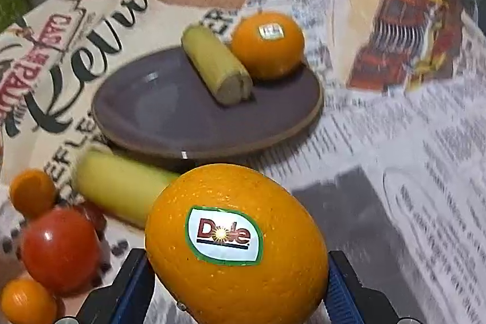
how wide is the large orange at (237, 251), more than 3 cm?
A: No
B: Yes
B: Yes
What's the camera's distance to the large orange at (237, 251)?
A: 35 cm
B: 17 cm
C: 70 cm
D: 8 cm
D: 8 cm
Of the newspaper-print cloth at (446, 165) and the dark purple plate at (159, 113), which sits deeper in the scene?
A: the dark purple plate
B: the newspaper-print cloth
A: the dark purple plate
